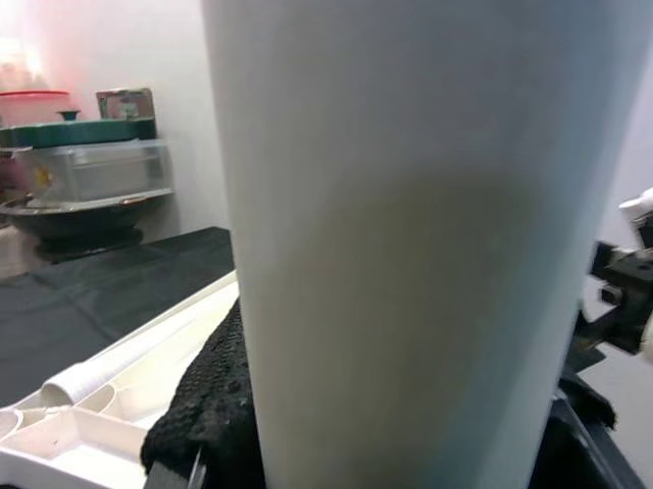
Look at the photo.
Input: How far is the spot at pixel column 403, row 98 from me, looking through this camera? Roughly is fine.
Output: 4 centimetres.
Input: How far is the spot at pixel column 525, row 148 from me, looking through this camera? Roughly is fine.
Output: 5 centimetres.
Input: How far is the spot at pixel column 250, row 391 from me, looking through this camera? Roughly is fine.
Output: 7 centimetres.
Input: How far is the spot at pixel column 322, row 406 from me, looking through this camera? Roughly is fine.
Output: 6 centimetres.
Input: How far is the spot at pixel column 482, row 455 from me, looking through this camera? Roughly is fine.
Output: 6 centimetres.
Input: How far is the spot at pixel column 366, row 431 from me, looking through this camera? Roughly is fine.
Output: 6 centimetres.
